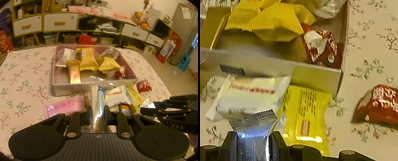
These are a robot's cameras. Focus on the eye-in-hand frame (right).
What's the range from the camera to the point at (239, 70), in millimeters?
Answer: 257 millimeters
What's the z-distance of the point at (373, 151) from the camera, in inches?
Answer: 8.6 inches
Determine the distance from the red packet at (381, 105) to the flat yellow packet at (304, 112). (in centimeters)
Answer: 7.9 centimeters
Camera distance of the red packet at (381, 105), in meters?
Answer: 0.222 meters
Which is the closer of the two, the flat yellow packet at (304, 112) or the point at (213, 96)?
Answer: the flat yellow packet at (304, 112)
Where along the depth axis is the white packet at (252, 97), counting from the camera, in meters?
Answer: 0.234 meters
